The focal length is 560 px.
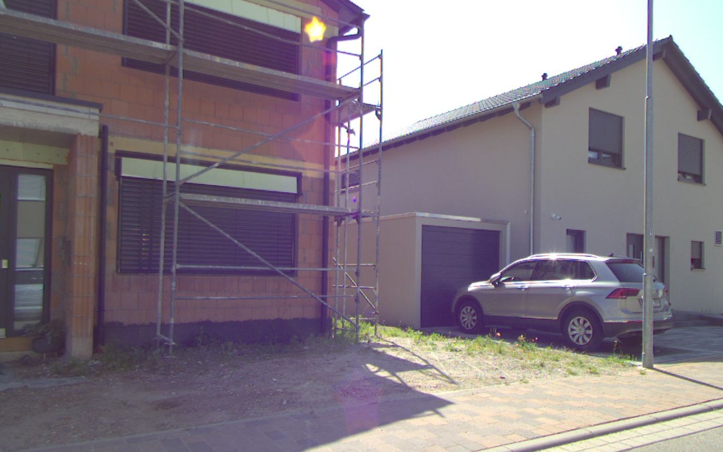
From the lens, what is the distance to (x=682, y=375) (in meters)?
7.03

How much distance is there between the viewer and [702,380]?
6781 millimetres

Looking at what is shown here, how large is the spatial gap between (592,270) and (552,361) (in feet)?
8.53

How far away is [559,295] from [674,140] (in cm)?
1046

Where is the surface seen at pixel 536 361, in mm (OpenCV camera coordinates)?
(2621, 1805, 7537)

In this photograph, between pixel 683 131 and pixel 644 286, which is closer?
pixel 644 286

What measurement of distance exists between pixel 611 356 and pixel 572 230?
6.77 m

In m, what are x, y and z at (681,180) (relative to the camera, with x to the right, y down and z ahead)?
(10.34, -1.33, 17.04)

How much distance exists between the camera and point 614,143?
1537 centimetres

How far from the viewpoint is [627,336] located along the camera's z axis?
34.0 feet

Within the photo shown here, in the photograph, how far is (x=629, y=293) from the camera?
9233 millimetres

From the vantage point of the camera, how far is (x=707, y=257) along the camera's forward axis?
17792 millimetres

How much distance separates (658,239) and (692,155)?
307 cm

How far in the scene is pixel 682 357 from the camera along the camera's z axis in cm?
835

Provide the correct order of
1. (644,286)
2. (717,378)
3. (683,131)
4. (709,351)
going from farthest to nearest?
(683,131), (709,351), (644,286), (717,378)

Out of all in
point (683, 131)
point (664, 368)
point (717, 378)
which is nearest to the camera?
point (717, 378)

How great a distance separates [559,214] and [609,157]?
2991mm

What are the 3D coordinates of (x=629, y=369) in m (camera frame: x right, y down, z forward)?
(3.79, 1.85, 7.30)

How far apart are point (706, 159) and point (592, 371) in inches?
559

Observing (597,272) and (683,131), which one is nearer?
(597,272)

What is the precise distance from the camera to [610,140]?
15.3 metres

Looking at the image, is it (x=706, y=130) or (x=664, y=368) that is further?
(x=706, y=130)

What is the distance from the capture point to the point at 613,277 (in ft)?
30.7
